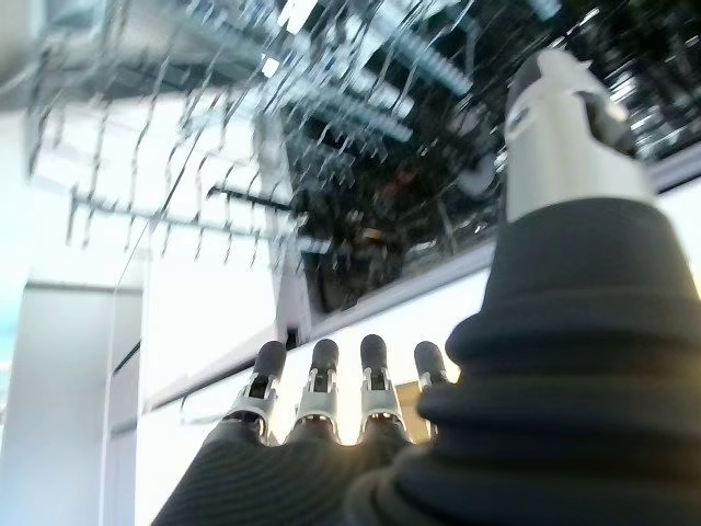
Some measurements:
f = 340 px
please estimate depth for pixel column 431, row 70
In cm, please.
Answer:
Looks like 34.9 centimeters.
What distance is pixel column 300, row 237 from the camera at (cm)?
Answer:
About 48.9 centimeters.
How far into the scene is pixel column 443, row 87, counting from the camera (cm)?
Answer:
Around 36.3 centimeters.
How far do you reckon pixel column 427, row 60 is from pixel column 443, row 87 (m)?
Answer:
Just about 0.034 meters.
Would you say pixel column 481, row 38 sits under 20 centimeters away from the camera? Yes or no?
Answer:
no
